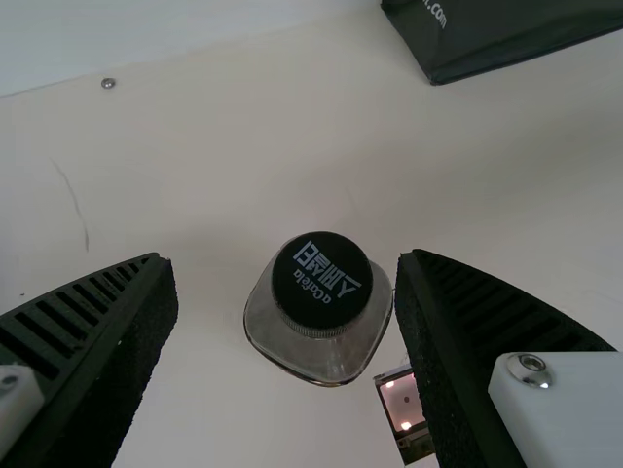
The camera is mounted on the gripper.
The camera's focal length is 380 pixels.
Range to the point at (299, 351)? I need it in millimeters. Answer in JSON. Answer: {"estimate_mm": 156}
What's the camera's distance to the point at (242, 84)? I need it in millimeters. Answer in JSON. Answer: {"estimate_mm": 394}
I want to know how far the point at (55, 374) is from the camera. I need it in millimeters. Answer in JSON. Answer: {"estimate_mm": 72}
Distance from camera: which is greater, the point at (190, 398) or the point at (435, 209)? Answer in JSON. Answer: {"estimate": "point at (435, 209)"}
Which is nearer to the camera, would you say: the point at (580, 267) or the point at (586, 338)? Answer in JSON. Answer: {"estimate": "point at (586, 338)"}
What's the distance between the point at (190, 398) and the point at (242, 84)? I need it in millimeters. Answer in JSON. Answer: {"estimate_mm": 299}
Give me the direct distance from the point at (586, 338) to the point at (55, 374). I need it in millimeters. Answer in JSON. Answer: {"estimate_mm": 107}
